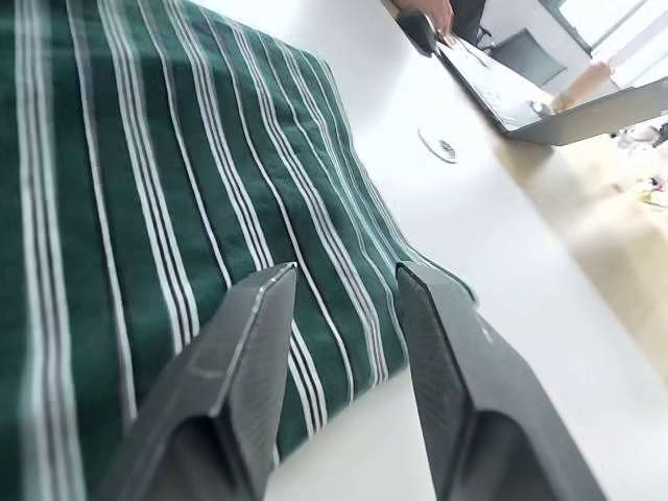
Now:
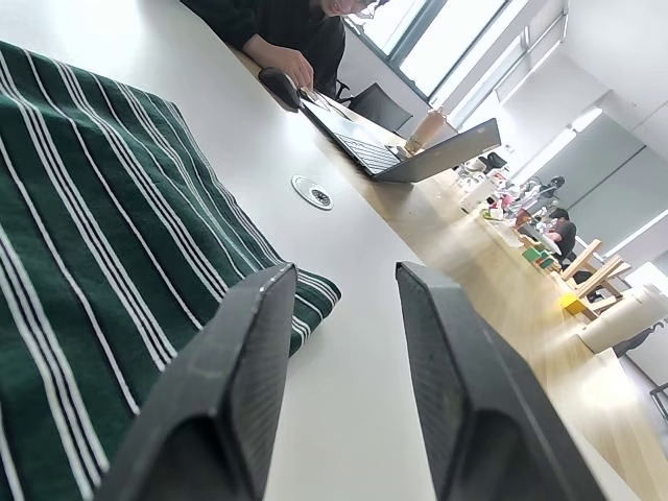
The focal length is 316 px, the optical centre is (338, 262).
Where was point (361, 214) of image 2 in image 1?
[490, 173]
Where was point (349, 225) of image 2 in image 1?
[473, 184]
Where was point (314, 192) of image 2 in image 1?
[440, 143]
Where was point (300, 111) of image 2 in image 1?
[434, 55]
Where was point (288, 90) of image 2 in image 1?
[425, 32]
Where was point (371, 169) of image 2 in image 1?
[505, 125]
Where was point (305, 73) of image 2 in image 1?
[444, 14]
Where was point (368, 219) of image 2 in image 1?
[496, 180]
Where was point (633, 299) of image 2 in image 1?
out of view
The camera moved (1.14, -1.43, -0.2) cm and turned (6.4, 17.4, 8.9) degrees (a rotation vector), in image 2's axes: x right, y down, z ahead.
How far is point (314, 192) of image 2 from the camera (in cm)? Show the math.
Match in image 1: (440, 143)
Lens distortion: small
Corrected for the turn = (440, 143) rotated by (-6.4, -17.4, -8.9) degrees = (324, 180)
Disparity in y = 180 - 192 = -12 px
Pixels from centre = 180 - 262 = -82 px
Depth = (focal length * move down - pixels from centre * move ahead) / disparity = (316 * (-1.43) - (-82) * (-0.2)) / (-12) = (-451.88 - 16.4) / (-12) = -468.28 / (-12) = 39.0 cm
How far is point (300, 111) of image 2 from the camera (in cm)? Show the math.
Match in image 1: (434, 55)
Lens distortion: small
Corrected for the turn = (434, 55) rotated by (-6.4, -17.4, -8.9) degrees = (305, 103)
Disparity in y = 103 - 111 = -8 px, too small to triangulate
Estimated depth: about 66.9 cm
